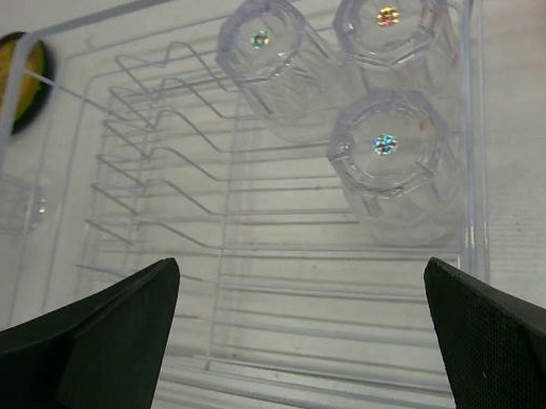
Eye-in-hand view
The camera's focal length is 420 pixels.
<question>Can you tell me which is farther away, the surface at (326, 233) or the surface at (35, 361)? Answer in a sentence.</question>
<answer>Of the surface at (326, 233) and the surface at (35, 361), the more distant from the viewpoint is the surface at (326, 233).</answer>
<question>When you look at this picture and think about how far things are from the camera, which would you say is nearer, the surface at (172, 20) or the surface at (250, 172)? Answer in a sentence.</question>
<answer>Depth-wise, of the surface at (172, 20) and the surface at (250, 172), the nearer is the surface at (250, 172).</answer>
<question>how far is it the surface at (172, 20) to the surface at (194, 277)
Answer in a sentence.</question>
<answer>A string stretched from the surface at (172, 20) to the surface at (194, 277) would measure 29.8 cm.</answer>
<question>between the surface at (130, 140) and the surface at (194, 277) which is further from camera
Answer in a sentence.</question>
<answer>Comparing the surface at (130, 140) with the surface at (194, 277), the object at greater depth is the surface at (130, 140).</answer>
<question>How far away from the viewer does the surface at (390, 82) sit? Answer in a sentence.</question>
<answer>The distance from the camera to the surface at (390, 82) is 24.9 cm.</answer>
